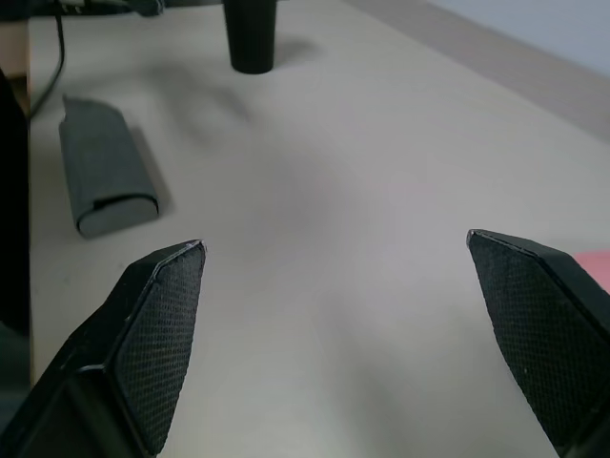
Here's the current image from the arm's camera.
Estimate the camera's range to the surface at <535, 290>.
7.3 centimeters
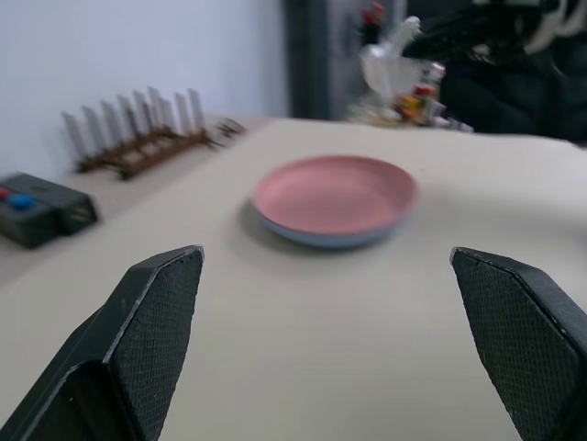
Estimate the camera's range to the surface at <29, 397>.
5.3 centimeters
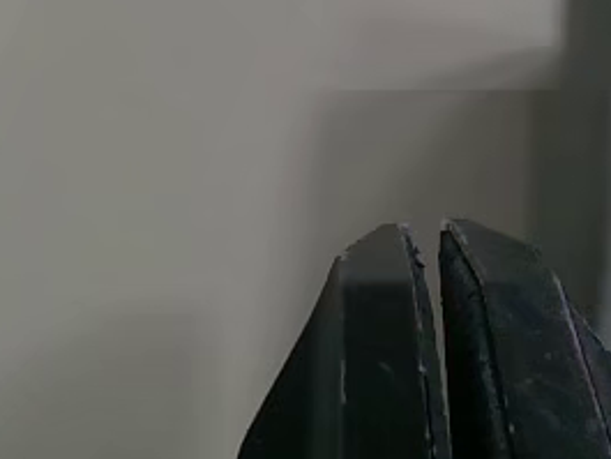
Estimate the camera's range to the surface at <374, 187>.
14.2 centimeters
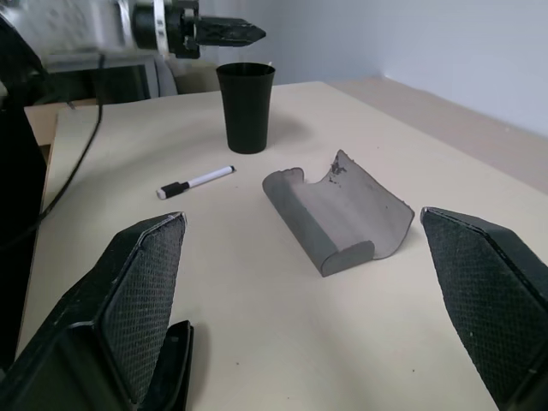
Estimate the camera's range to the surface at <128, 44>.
36.7 centimeters
